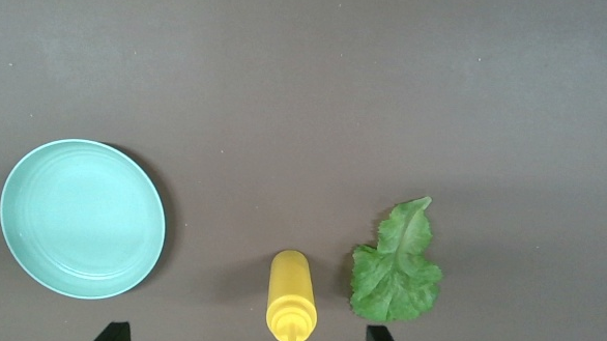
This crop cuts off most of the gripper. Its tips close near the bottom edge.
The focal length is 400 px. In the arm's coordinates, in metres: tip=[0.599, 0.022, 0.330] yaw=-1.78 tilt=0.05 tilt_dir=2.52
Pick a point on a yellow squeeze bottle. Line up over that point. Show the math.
Yellow squeeze bottle: at (290, 295)
Spot straight below the gripper: (272, 192)
Gap right in the picture: about 0.019 m
Gap up in the picture: about -0.077 m
Picture right, in the arm's axes = (cos(yaw), sin(yaw)) = (cos(-1.78), sin(-1.78)) = (-0.208, -0.978)
Picture up, in the arm's axes = (-sin(yaw), cos(yaw)) = (0.978, -0.208)
Move = gap right * picture right + gap up * picture up = 0.019 * (-0.208, -0.978) + (-0.077) * (0.978, -0.208) = (-0.079, -0.003) m
New position = tip + move = (0.599, 0.022) + (-0.079, -0.003) = (0.520, 0.019) m
Length of the move = sqrt((-0.079)^2 + (-0.003)^2) = 0.079 m
Lined up before moving (within 0.02 m)? 0.079 >= 0.02, so no
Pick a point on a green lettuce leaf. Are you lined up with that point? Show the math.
Green lettuce leaf: at (395, 270)
Spot straight below the gripper: (272, 192)
Gap right in the picture: about 0.152 m
Gap up in the picture: about -0.099 m
Picture right, in the arm's axes = (cos(yaw), sin(yaw)) = (cos(-1.78), sin(-1.78)) = (-0.208, -0.978)
Picture up, in the arm's axes = (-sin(yaw), cos(yaw)) = (0.978, -0.208)
Move = gap right * picture right + gap up * picture up = 0.152 * (-0.208, -0.978) + (-0.099) * (0.978, -0.208) = (-0.128, -0.128) m
New position = tip + move = (0.599, 0.022) + (-0.128, -0.128) = (0.471, -0.106) m
Length of the move = sqrt((-0.128)^2 + (-0.128)^2) = 0.181 m
Lined up (within 0.02 m)? 0.181 >= 0.02, so no
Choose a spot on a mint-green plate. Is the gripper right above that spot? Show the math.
Mint-green plate: at (83, 218)
Spot straight below the gripper: (272, 192)
Gap right in the picture: about -0.236 m
Gap up in the picture: about -0.031 m
Picture right, in the arm's axes = (cos(yaw), sin(yaw)) = (cos(-1.78), sin(-1.78)) = (-0.208, -0.978)
Picture up, in the arm's axes = (-sin(yaw), cos(yaw)) = (0.978, -0.208)
Move = gap right * picture right + gap up * picture up = -0.236 * (-0.208, -0.978) + (-0.031) * (0.978, -0.208) = (0.019, 0.237) m
New position = tip + move = (0.599, 0.022) + (0.019, 0.237) = (0.618, 0.259) m
Length of the move = sqrt(0.019^2 + 0.237^2) = 0.238 m
Lined up (within 0.02 m)? 0.238 >= 0.02, so no
